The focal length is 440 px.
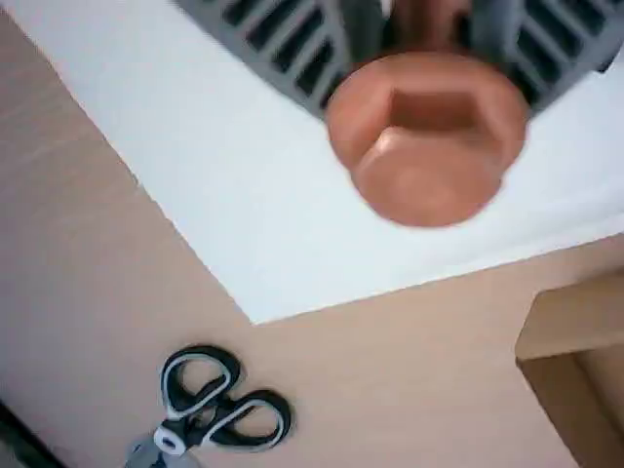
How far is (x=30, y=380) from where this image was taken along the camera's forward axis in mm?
256

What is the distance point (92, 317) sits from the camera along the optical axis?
0.28 metres

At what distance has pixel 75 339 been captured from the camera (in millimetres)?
274

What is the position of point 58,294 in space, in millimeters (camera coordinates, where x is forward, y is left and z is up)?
(277, 151, -41)

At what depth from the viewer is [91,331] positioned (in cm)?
27.7

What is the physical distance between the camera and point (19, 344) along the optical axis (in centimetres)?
26.2

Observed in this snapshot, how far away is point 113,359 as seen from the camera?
276mm

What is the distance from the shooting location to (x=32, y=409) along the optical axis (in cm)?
24.9

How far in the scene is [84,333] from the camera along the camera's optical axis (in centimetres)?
27.6

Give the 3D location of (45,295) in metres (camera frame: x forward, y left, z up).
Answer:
(0.276, 0.158, -0.042)
